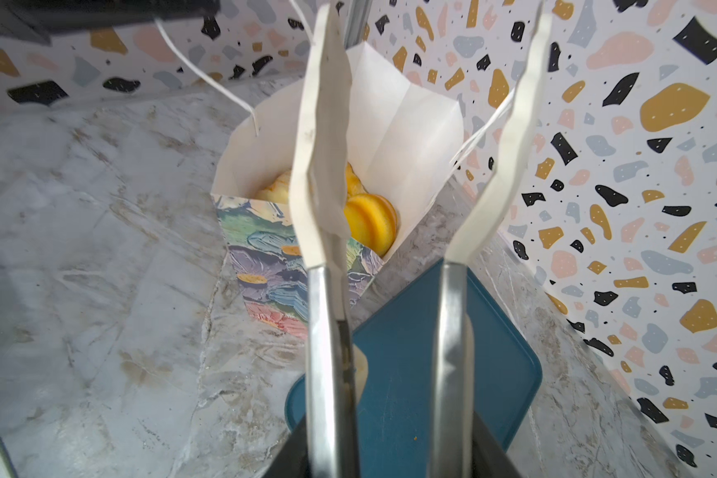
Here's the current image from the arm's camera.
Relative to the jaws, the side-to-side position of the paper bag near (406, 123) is 14 millimeters to the right.
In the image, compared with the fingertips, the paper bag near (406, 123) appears higher.
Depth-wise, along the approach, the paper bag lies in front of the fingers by 266 millimeters.
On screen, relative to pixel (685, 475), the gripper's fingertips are higher.
